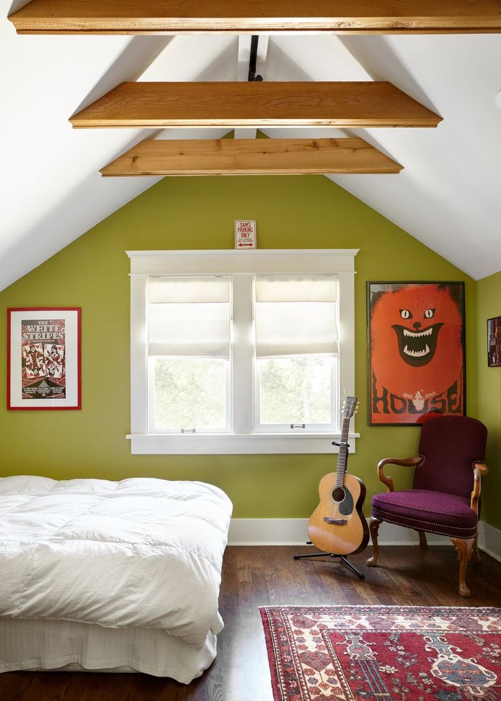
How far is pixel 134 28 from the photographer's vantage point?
7.09 feet

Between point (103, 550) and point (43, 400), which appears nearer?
point (103, 550)

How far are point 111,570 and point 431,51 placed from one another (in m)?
2.62

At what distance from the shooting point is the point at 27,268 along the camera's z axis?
437 centimetres

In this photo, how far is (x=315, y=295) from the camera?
445 centimetres

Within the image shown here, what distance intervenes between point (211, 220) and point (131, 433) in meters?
1.77

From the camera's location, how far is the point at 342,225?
14.8 ft

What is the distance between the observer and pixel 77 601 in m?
2.36

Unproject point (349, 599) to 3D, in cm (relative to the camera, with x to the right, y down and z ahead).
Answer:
(57, 143, 329)

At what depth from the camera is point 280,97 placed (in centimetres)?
295

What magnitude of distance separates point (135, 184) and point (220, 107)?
1.48m

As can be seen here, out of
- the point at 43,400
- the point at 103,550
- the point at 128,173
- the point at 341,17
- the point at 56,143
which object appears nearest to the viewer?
the point at 341,17

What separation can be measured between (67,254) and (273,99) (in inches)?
87.5

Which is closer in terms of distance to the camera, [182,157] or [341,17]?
[341,17]

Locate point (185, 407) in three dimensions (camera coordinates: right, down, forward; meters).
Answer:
(-0.51, 0.45, 4.49)

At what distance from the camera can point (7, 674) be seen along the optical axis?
8.11ft

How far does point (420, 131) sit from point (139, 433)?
9.36 feet

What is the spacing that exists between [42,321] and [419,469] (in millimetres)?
3069

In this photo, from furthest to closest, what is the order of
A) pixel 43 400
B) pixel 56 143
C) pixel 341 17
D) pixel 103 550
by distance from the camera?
1. pixel 43 400
2. pixel 56 143
3. pixel 103 550
4. pixel 341 17

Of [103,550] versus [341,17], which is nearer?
[341,17]

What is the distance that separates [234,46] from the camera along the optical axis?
3277mm

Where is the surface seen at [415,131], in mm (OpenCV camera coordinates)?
(900, -1194, 3115)

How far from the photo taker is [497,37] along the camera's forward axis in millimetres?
2225
